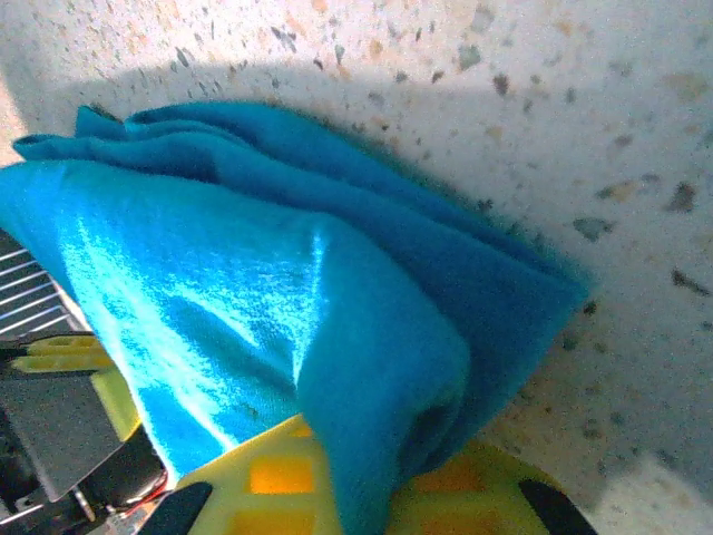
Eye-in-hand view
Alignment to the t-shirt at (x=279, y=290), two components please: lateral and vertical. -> 1.5 cm left; 3.6 cm up
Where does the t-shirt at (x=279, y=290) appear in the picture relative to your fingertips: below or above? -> above
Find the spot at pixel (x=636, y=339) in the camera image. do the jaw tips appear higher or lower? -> lower
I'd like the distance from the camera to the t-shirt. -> 7.6 cm
